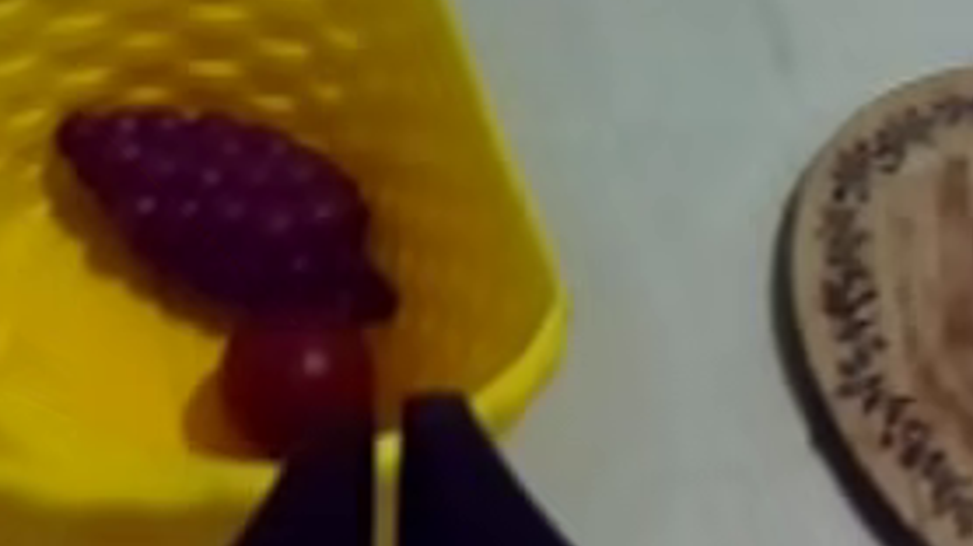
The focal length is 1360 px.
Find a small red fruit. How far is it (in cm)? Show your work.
Position in the image: (295, 376)
Opposite edges: (222, 385), (372, 385)
Apparent size = 372 - 222 = 150 px
Physical size ≈ 4.7 cm
Depth = focal length · physical size / apparent size = 1360 · 4.7 / 150 = 42.6 cm
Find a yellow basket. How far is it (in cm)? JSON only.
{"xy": [26, 400], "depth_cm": 43.8}
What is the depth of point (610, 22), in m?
0.612
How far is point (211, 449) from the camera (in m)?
0.428
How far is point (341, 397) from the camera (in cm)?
40.6
